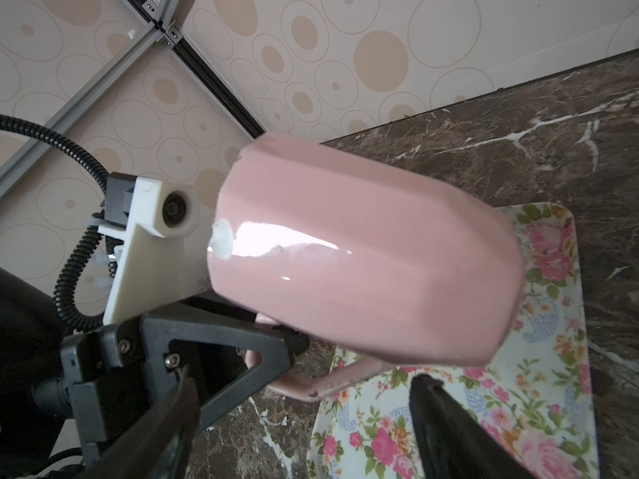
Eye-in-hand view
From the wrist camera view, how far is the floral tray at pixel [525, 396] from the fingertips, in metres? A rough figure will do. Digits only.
0.22
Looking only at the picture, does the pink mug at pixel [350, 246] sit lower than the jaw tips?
no
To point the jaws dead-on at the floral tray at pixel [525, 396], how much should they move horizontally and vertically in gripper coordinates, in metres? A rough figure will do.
right by 0.17; down by 0.11
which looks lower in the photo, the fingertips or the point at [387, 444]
the point at [387, 444]
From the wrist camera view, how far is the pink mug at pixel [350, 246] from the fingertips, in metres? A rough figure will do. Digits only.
0.05
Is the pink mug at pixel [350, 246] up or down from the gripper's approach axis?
up
